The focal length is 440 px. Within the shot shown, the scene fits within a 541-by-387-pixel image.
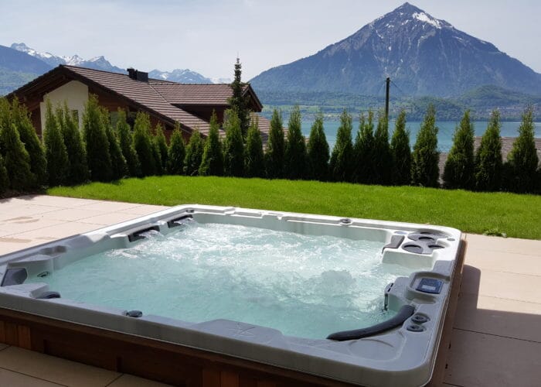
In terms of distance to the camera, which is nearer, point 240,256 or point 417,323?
point 417,323

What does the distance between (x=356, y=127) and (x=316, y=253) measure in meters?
5.24

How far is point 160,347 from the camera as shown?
6.72ft

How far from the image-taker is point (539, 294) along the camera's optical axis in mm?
3303

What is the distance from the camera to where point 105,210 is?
6.31 m

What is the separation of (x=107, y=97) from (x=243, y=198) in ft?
32.1

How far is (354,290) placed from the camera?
329cm

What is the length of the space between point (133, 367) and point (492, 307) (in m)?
2.39

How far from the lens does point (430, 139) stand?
8297 millimetres

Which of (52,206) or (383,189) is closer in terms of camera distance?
(52,206)

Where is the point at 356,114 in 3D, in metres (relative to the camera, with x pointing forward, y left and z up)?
(9.08, -1.78, 1.62)

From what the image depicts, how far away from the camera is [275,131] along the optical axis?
9.34 meters

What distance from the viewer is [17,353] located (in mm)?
2424

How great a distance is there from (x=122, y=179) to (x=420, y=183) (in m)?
5.91

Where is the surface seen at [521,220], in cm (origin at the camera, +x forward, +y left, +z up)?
(555, -317, -34)

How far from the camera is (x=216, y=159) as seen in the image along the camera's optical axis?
31.9ft

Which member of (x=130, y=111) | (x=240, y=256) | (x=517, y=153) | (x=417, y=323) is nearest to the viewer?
(x=417, y=323)

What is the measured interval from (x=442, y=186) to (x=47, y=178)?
740 cm

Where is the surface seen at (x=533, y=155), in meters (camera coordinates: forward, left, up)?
(7.68, -4.60, 0.67)

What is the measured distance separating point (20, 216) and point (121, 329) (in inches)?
181

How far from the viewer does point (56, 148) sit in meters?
8.20

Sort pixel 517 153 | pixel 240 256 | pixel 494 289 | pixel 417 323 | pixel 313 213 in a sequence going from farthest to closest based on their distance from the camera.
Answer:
pixel 517 153
pixel 313 213
pixel 240 256
pixel 494 289
pixel 417 323

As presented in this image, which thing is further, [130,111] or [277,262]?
[130,111]
